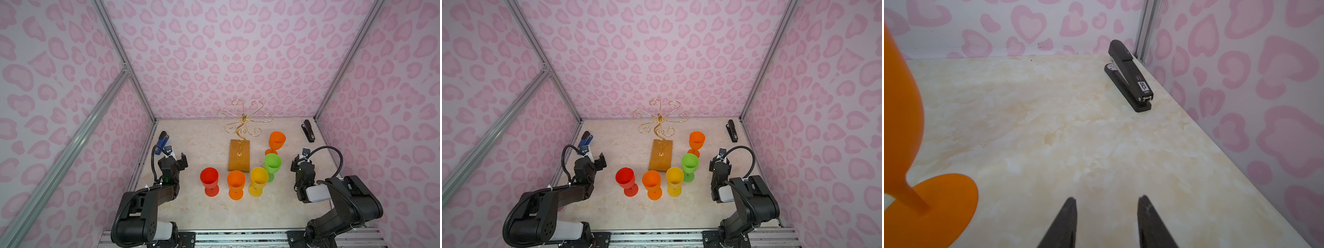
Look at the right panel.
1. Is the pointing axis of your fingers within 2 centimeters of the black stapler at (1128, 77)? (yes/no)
no
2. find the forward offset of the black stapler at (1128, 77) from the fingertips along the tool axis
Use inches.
9.4 inches
